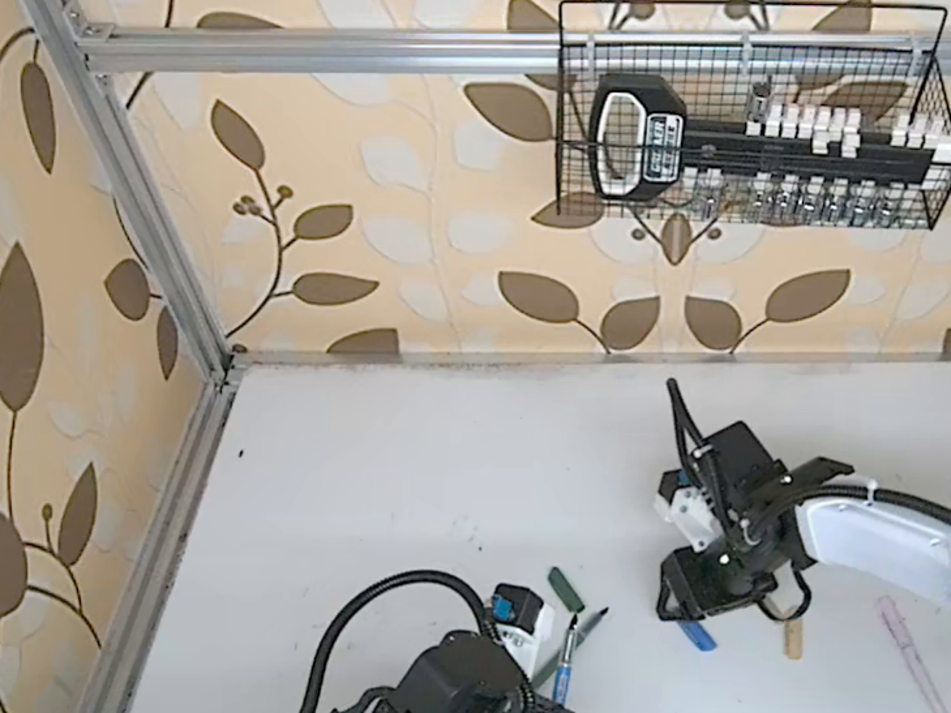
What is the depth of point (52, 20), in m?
0.897
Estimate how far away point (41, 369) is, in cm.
91.6
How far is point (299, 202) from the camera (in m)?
1.086
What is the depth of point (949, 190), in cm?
86.3
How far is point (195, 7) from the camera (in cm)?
92.2
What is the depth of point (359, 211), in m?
1.093
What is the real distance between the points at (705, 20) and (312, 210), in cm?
48.4
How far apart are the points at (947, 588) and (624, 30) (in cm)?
63.6
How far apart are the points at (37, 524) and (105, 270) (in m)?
0.292
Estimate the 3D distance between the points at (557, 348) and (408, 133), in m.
0.340
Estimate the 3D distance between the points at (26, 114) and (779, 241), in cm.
78.0
